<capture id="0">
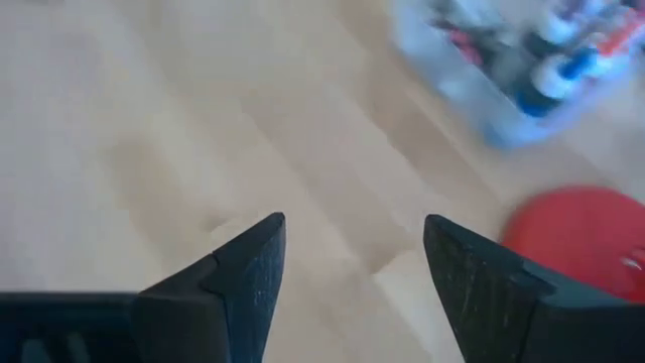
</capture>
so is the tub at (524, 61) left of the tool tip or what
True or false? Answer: false
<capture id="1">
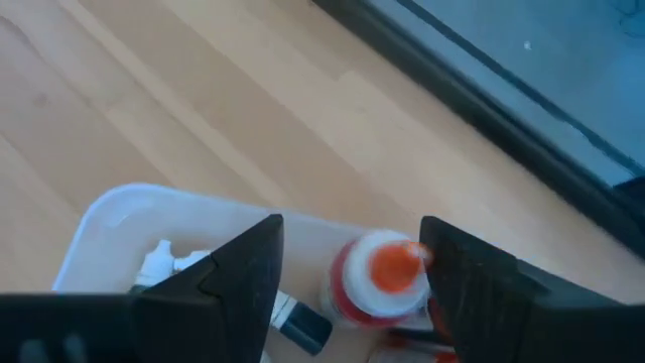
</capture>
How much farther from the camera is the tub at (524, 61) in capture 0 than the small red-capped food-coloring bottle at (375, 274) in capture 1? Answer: 14.8 centimeters
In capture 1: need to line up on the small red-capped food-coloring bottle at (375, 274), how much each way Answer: 0.6 centimeters right; 0.7 centimeters down
